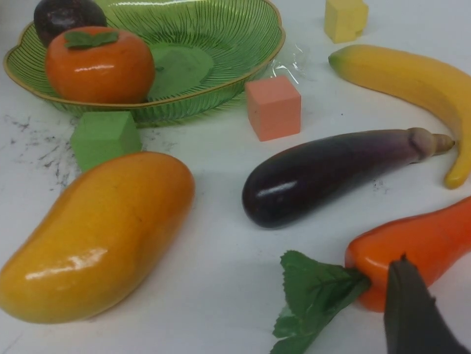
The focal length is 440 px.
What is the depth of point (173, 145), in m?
0.36
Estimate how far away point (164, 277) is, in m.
0.27
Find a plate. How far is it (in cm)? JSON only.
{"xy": [214, 40], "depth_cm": 47.7}
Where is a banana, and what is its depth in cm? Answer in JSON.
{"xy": [402, 74], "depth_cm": 37.2}
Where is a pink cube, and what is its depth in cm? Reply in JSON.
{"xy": [273, 96], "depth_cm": 33.6}
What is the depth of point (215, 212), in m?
0.30
